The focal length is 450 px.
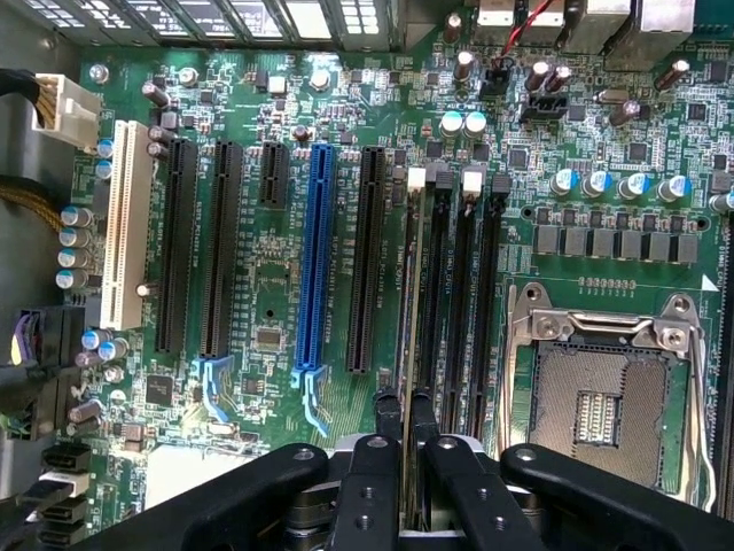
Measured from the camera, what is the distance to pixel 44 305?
194 mm

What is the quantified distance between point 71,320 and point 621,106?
239 millimetres

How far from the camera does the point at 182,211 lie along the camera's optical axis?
190 mm

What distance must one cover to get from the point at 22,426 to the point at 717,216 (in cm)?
28.0

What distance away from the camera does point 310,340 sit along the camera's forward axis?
182 mm

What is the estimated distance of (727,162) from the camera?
6.81 inches

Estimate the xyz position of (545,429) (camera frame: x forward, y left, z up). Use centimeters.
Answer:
(17.7, -7.1, -5.9)

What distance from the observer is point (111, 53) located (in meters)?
0.20

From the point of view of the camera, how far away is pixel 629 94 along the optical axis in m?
0.18

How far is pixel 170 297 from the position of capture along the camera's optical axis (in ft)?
0.61

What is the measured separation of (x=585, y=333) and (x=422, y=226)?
7.6cm

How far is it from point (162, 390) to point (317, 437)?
71mm

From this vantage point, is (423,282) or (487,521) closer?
(487,521)

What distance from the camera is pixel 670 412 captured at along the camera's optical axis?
174 mm

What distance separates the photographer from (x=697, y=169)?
0.570 feet

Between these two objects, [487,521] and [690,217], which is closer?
[487,521]

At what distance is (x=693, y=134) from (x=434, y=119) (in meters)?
0.10

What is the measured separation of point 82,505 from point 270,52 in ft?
0.70

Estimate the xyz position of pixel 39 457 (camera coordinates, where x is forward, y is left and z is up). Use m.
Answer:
(0.198, 0.145, -0.078)

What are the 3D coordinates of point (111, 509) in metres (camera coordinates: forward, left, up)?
(0.199, 0.113, -0.102)
